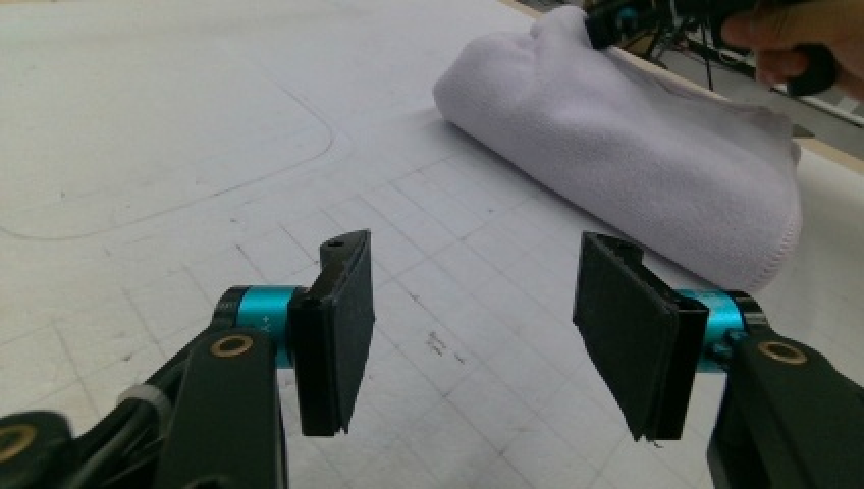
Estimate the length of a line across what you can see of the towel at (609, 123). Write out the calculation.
True size ~ 18.5 cm
Edge pixels: (467, 47), (799, 226)
Apparent size = sqrt((799 - 467)**2 + (226 - 47)**2) = 377 px
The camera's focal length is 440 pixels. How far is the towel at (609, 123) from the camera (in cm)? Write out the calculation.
Depth = focal length * true size / apparent size = 440 * 18.5 / 377 = 21.6 cm
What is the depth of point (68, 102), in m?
0.215
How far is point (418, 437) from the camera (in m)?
0.132
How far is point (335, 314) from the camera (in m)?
0.072
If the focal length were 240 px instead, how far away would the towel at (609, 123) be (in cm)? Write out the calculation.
Depth = focal length * true size / apparent size = 240 * 18.5 / 377 = 11.8 cm
